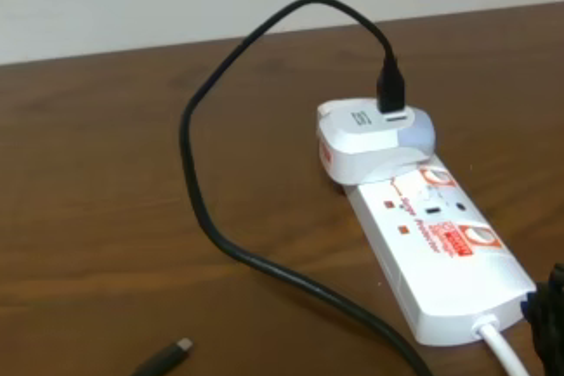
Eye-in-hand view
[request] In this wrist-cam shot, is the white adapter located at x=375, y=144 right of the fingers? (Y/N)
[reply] Y
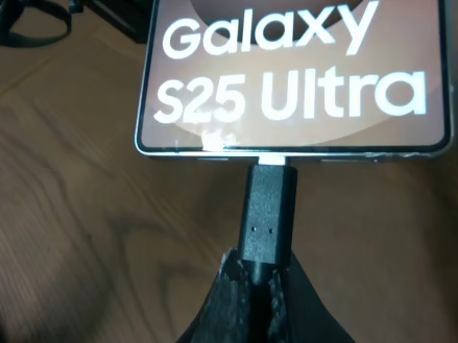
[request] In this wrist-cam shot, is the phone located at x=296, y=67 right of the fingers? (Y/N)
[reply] Y
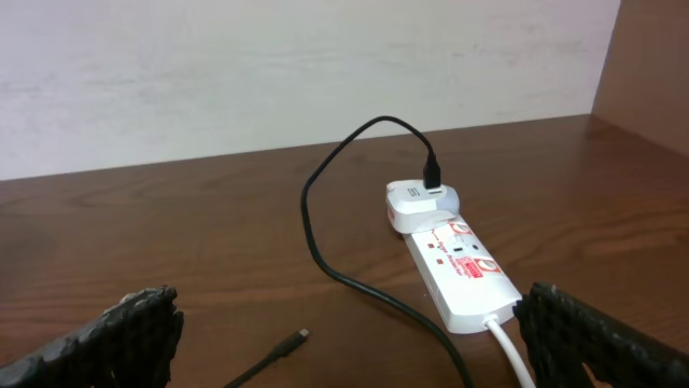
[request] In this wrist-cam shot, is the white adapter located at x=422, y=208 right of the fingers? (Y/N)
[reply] Y
